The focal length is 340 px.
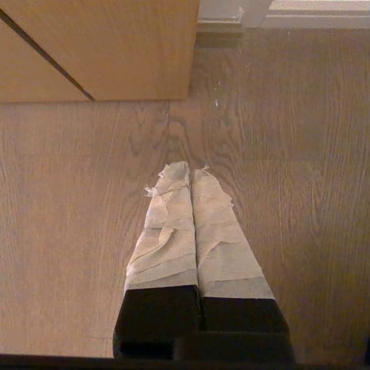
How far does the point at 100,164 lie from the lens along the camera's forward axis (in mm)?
588

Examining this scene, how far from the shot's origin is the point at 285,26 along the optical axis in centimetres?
59.0

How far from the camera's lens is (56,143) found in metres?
0.584

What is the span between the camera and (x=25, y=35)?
0.297 meters

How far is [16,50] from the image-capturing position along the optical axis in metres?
0.322

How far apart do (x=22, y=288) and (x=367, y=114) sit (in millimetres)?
689

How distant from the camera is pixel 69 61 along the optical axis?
36.4cm

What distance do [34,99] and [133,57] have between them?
26.2cm

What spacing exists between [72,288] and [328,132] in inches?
20.99

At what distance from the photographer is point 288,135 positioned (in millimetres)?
600

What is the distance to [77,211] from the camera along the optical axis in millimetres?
589

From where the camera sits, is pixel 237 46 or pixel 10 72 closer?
pixel 10 72

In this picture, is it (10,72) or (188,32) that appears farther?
(10,72)

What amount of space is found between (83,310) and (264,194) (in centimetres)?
38.8

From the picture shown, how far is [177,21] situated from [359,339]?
612 mm

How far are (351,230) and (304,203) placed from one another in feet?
0.309

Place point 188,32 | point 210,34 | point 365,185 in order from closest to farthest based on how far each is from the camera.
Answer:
1. point 188,32
2. point 210,34
3. point 365,185

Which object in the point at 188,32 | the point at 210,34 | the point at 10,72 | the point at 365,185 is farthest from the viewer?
the point at 365,185

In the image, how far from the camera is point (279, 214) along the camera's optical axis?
1.976 feet

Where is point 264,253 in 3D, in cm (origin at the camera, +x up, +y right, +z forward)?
(-12.0, 13.8, 60.2)

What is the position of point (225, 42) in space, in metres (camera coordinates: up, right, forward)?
(0.245, 0.068, 0.586)

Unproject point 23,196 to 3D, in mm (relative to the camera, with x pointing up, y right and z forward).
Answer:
(-21, -296, 584)

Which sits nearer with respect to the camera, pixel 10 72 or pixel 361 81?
pixel 10 72
